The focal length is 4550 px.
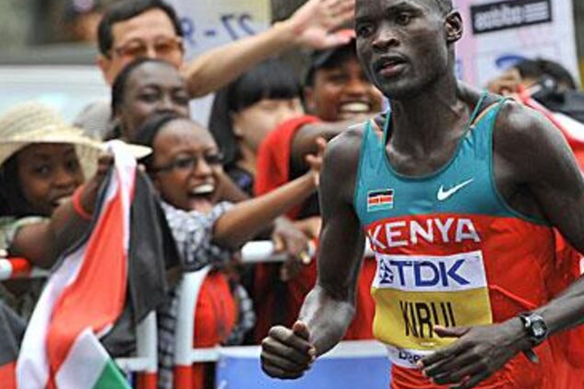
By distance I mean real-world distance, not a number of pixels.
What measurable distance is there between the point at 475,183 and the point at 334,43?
491 centimetres

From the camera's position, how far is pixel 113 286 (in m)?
14.2

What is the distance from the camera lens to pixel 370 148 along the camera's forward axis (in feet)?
39.8

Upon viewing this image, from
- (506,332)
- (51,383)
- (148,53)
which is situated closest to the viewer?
(506,332)

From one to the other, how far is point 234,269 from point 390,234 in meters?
3.44

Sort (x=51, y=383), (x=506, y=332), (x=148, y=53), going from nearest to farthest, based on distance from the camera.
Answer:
(x=506, y=332) → (x=51, y=383) → (x=148, y=53)

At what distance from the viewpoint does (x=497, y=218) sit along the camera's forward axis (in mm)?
11697

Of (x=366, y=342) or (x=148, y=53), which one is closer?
(x=366, y=342)

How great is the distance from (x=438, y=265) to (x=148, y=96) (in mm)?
5064

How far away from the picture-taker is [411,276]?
11.9 meters

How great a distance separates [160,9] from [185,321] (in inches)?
143

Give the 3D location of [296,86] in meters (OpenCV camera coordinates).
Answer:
(0.02, -0.43, 18.00)

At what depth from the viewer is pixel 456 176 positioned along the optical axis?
38.5 ft

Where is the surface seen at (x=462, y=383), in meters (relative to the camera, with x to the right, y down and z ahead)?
(0.41, 0.45, 10.96)

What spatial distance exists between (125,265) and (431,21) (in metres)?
2.87

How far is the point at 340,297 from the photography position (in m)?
12.6

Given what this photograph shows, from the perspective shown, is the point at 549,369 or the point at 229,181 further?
the point at 229,181

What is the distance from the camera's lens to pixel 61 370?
46.0 ft

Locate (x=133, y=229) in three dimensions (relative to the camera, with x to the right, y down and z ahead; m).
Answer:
(-0.50, 0.11, 14.42)

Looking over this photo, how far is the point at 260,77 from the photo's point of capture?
18000mm

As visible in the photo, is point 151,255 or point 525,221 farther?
point 151,255

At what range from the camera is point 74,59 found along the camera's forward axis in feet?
85.8

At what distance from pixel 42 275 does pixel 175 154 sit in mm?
1044
